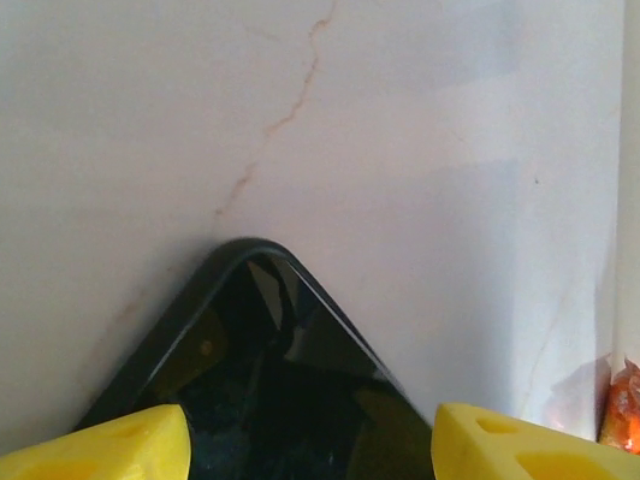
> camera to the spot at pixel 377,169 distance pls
17cm
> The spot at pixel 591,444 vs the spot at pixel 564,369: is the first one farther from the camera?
No
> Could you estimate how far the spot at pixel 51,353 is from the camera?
9cm
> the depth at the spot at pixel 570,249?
37cm
